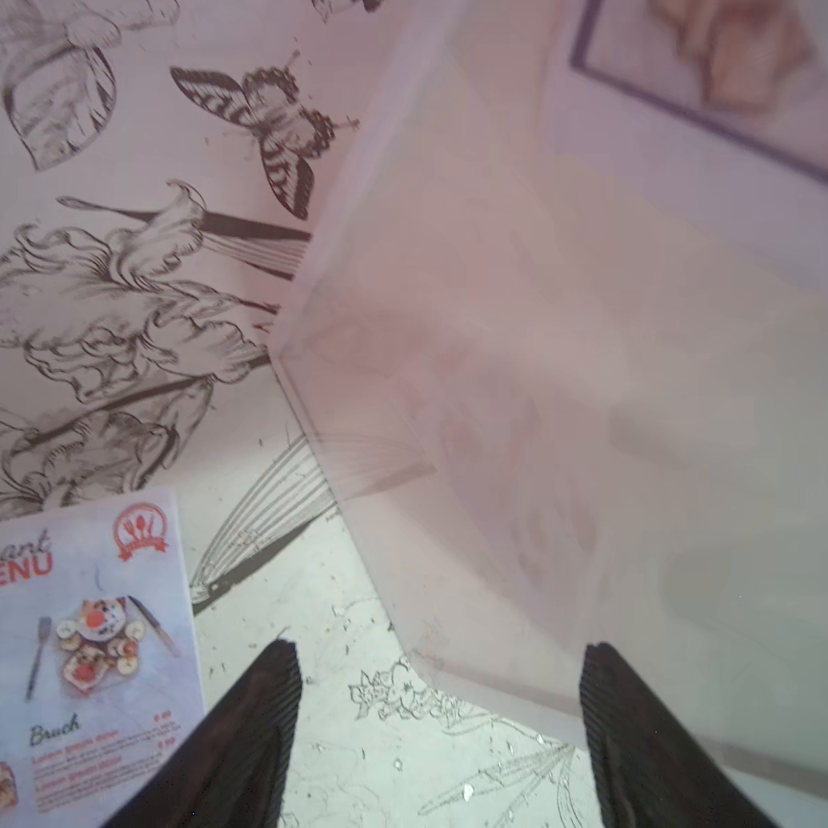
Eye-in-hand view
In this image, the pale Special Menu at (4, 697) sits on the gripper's left.
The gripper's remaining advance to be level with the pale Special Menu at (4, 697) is 0.051 m.
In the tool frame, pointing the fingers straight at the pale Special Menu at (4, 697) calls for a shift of 0.170 m to the left and 0.088 m down.
